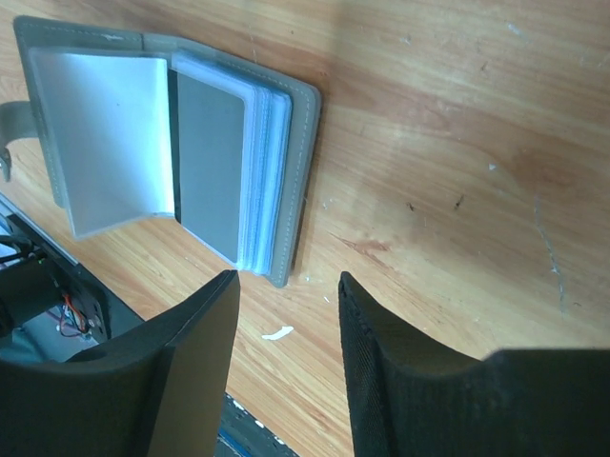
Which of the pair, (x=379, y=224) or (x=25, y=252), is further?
(x=25, y=252)

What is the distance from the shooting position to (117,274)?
0.372m

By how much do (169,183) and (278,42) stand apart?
104 millimetres

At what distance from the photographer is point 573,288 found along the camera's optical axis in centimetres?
13.3

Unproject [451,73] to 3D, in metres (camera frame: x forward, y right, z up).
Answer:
(0.128, 0.046, 0.049)

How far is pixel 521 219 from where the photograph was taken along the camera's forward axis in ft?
0.440

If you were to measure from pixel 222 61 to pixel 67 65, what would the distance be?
69mm

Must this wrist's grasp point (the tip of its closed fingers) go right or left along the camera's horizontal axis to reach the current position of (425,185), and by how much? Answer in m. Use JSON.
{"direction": "right", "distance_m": 0.051}

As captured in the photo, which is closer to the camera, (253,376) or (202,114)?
(202,114)

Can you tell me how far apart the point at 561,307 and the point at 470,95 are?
0.077 meters

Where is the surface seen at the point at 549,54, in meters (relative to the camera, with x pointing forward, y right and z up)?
(0.111, 0.067, 0.047)

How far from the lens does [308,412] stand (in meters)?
0.267

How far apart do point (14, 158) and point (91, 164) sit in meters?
0.280

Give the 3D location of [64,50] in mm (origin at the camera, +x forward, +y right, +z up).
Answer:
(177, -106, 78)

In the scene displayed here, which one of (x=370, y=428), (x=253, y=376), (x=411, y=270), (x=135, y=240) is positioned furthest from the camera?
(x=135, y=240)

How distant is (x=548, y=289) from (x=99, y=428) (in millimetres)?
138

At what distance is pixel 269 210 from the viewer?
0.624 ft

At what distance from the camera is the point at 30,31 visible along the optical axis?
176mm

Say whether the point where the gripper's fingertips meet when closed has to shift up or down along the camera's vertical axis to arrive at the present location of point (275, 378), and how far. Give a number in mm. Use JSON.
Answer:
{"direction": "down", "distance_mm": 82}

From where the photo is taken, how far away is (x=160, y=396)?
67mm

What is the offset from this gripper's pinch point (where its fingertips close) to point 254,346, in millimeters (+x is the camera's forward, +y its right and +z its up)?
(124, -26, -60)

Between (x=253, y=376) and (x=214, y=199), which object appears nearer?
(x=214, y=199)

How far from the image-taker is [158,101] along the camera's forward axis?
0.203 metres

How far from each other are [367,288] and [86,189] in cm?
15.2

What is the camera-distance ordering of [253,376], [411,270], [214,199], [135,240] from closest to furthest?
[411,270] < [214,199] < [253,376] < [135,240]

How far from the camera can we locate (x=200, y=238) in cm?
22.5

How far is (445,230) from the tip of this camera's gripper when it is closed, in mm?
62
